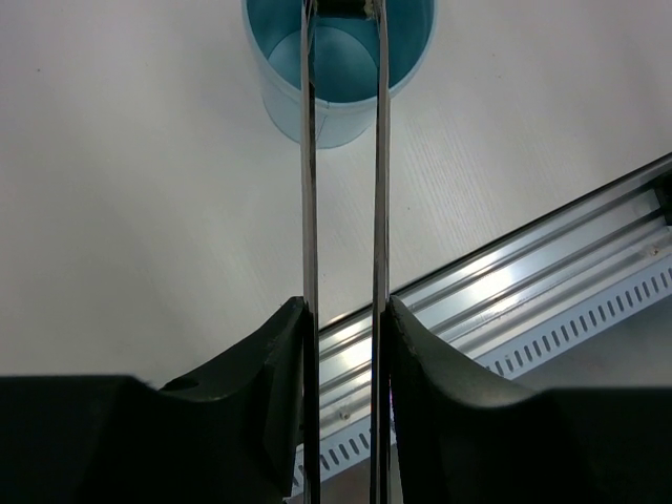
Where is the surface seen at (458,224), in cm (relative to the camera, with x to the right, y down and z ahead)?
(11.2, -2.7, 39.4)

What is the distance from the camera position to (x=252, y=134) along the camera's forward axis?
0.36 metres

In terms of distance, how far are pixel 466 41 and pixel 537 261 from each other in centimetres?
22.1

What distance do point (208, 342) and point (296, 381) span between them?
285mm

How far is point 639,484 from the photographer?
2.9 cm

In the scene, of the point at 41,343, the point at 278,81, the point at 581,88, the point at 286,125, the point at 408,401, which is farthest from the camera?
the point at 581,88

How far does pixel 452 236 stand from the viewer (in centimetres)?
39.5

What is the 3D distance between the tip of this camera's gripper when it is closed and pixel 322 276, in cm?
23.6

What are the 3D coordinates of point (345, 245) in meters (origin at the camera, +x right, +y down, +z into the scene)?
(0.004, -0.007, 0.384)

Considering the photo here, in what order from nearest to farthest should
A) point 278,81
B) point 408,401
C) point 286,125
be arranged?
point 408,401
point 278,81
point 286,125

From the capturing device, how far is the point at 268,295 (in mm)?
380

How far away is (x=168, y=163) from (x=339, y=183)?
152 mm

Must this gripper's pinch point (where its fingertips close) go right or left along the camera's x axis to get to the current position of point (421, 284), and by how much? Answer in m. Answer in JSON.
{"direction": "right", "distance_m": 0.076}

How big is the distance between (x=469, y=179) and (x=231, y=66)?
0.787 ft

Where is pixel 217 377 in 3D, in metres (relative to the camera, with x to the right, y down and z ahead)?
(-0.023, 0.024, 0.077)

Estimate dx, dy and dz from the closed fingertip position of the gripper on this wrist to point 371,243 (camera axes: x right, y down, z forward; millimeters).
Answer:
(27, -28, 238)

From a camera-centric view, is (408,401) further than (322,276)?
No

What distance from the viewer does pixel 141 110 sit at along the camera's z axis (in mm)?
350

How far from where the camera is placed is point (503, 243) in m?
0.40

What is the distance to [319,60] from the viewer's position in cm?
36.1

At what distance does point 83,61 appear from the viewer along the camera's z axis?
0.34 metres

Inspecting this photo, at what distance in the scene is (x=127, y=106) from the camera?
0.35 meters

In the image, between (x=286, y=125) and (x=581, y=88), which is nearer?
(x=286, y=125)

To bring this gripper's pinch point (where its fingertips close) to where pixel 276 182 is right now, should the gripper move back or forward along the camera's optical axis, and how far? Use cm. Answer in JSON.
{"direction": "forward", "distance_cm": 22.1}

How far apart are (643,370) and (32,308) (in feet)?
1.99

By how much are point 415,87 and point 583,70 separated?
169 mm

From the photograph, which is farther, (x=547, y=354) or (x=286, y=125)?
(x=547, y=354)
